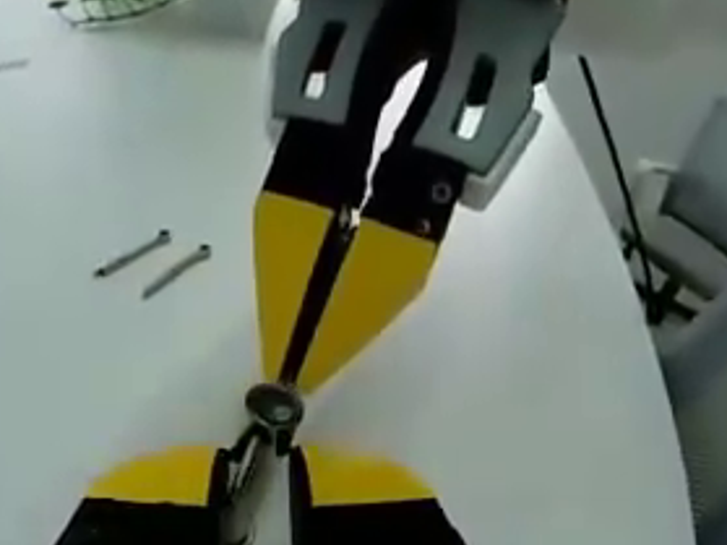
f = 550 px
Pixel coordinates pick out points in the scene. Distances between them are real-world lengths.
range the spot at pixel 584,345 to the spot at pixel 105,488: 297 mm
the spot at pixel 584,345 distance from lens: 320 mm
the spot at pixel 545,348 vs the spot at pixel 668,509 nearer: the spot at pixel 668,509
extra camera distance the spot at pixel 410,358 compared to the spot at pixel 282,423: 135 mm
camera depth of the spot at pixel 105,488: 84 mm
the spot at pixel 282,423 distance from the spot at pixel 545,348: 218 mm
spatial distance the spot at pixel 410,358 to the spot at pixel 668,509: 154 mm
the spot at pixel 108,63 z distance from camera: 472 mm
